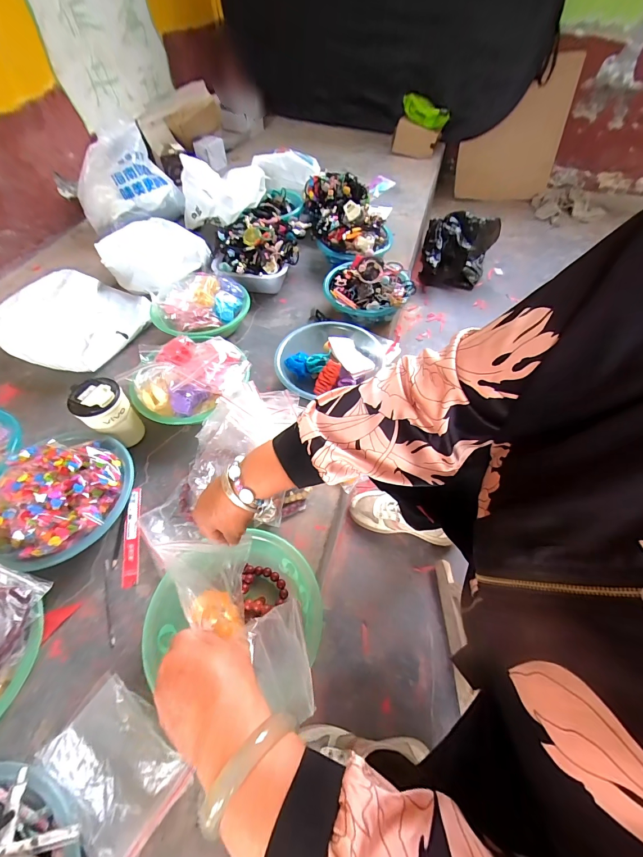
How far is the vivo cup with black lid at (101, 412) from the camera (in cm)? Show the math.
Opposite edges: (74, 386), (142, 439)
True span ≈ 16.6 cm
Span in the image = sqrt((142 - 74)^2 + (439 - 386)^2) = 86 px
Focal length ≈ 340 px
Distance from the camera = focal length * true span / span in the image = 340 * 16.6 / 86 = 65.6 cm
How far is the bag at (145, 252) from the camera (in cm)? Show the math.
Opposite edges: (118, 284), (201, 237)
True span ≈ 27.3 cm
Span in the image = sqrt((201 - 118)^2 + (284 - 237)^2) = 95 px
Distance from the camera = focal length * true span / span in the image = 340 * 27.3 / 95 = 97.7 cm
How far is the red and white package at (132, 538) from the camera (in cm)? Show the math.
Opposite edges: (135, 489), (129, 588)
True span ≈ 17.5 cm
Span in the image = sqrt((135 - 129)^2 + (588 - 489)^2) = 99 px
Distance from the camera = focal length * true span / span in the image = 340 * 17.5 / 99 = 60.1 cm
